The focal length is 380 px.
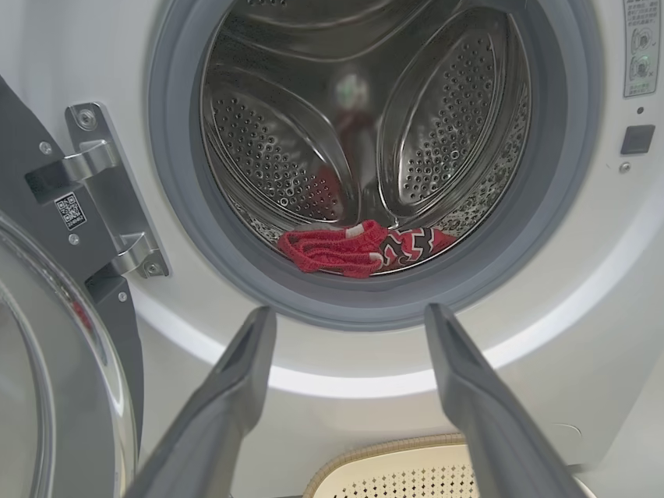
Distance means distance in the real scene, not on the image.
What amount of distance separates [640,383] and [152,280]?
0.499 m

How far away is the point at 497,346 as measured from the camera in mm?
359

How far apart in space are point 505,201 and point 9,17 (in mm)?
353

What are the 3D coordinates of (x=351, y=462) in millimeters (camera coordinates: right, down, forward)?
(21, 230, 389)

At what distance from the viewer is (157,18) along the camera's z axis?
0.225 metres

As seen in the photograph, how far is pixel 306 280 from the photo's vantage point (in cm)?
35.6

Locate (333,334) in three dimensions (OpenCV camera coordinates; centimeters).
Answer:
(0.1, 8.1, 35.1)

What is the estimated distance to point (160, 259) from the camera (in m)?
0.303

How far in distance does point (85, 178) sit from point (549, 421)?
1.641 ft

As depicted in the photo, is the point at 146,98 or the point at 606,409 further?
the point at 606,409

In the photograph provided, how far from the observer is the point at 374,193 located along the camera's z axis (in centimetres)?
58.8

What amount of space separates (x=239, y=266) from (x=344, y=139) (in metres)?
0.315

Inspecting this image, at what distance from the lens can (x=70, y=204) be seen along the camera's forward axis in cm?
22.6

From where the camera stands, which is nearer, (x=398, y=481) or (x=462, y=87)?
(x=398, y=481)

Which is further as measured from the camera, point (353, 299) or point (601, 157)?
point (353, 299)

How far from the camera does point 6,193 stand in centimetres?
18.8

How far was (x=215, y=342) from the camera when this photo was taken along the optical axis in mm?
348
